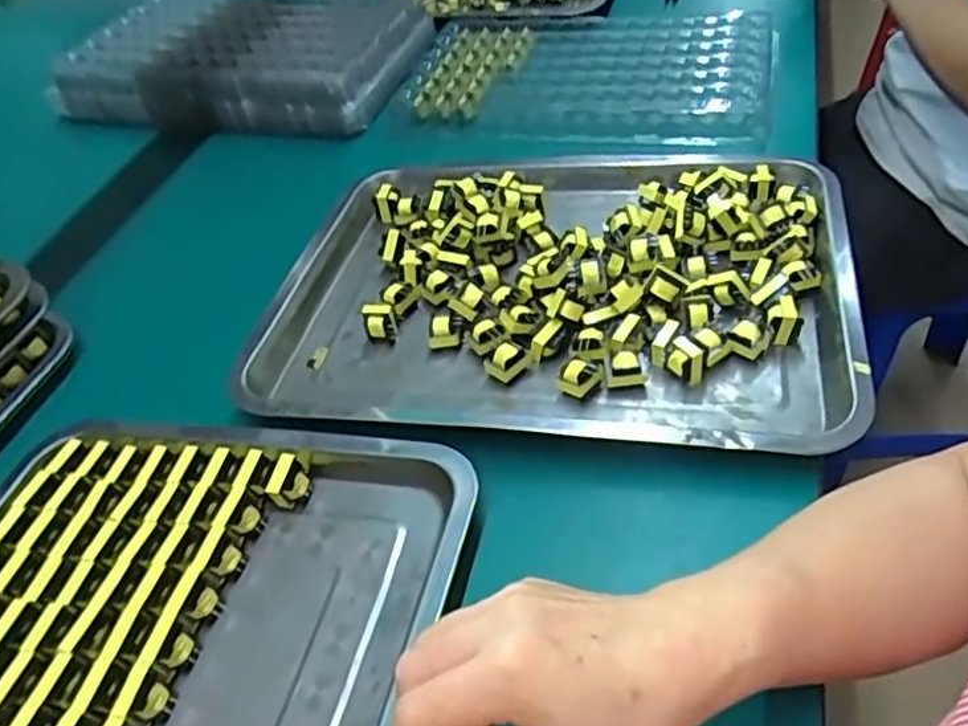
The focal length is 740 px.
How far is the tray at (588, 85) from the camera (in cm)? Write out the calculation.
Opposite edges: (405, 93), (771, 76)
True size ≈ 35.9 cm
Size in the image = √((771 − 405)² + (93 − 76)²) = 366 px
Distance = focal length × true size / size in the image = 740 × 35.9 / 366 = 72.6 cm
